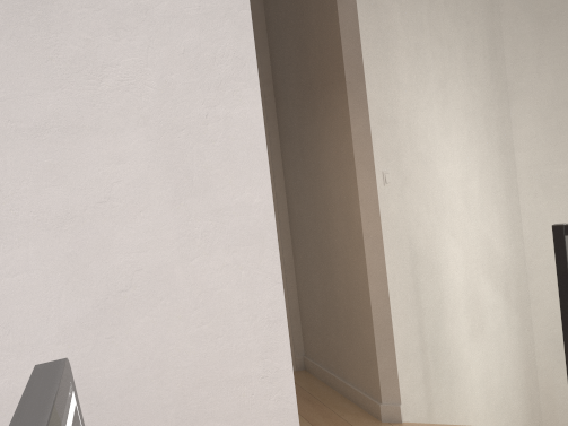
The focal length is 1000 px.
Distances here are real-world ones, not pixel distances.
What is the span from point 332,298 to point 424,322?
2.05 ft

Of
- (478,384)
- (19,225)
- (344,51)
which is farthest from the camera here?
(478,384)

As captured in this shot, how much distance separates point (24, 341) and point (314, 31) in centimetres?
401

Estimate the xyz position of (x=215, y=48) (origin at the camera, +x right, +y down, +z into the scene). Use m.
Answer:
(-0.13, -0.32, 1.93)

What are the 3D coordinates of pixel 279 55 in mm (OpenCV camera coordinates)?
(-30, -1002, 6402)

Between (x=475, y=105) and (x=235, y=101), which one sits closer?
(x=235, y=101)

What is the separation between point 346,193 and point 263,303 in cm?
350

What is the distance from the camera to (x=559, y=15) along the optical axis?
716 cm

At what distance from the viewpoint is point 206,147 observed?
1.93m

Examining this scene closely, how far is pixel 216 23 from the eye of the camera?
6.32 feet

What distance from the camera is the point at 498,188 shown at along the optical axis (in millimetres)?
6763

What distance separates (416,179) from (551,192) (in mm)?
1954

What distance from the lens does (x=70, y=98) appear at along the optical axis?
1861 mm

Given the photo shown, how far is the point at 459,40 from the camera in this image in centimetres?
632

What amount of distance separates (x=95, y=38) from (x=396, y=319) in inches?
143

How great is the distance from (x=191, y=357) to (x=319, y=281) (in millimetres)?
4272

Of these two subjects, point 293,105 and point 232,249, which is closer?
point 232,249

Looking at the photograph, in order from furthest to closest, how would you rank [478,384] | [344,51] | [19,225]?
1. [478,384]
2. [344,51]
3. [19,225]

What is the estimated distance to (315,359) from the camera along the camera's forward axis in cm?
650

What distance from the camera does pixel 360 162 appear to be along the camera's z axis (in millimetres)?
5205

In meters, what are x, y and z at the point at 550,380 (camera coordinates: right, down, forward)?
(1.89, 1.19, 7.22)

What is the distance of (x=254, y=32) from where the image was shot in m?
6.62

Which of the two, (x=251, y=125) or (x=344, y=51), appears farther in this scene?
(x=344, y=51)
